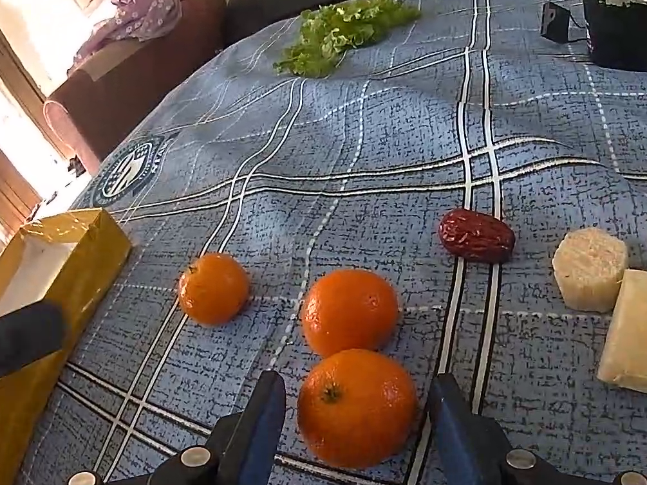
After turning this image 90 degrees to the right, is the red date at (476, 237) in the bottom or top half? bottom
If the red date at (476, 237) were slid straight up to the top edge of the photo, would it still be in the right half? yes
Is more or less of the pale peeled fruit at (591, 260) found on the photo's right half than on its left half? more
